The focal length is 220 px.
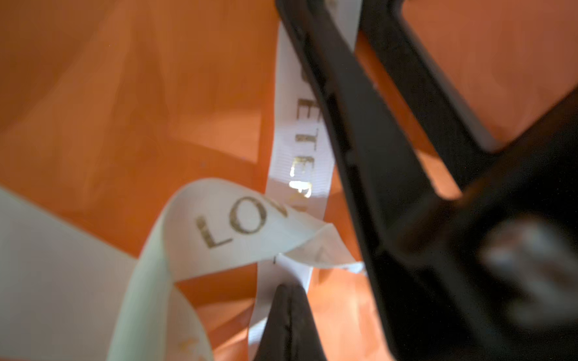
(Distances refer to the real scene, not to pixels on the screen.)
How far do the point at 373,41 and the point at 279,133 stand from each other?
4.3cm

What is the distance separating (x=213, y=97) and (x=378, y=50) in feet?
0.18

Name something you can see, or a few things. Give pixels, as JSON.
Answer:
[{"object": "cream ribbon", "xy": [237, 223]}]

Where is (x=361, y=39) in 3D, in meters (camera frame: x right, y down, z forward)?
(0.026, -0.047, 0.077)

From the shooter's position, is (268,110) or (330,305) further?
(330,305)

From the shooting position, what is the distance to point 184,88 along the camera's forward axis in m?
0.07

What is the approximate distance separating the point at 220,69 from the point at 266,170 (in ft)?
0.12

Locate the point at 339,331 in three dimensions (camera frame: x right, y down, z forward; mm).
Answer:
(28, 77, 121)

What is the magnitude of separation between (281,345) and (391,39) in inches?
3.65

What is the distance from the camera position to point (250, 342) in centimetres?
9.5

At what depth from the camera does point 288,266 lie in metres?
0.09

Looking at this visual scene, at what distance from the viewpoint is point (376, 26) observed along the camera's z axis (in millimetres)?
69

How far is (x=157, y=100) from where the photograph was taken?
0.06 metres

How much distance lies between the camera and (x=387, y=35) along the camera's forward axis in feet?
0.22

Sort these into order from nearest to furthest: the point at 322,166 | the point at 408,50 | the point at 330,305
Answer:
the point at 408,50 < the point at 322,166 < the point at 330,305

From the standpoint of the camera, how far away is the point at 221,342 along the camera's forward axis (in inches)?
3.53

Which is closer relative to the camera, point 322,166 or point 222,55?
point 222,55

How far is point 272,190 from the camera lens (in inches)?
3.29
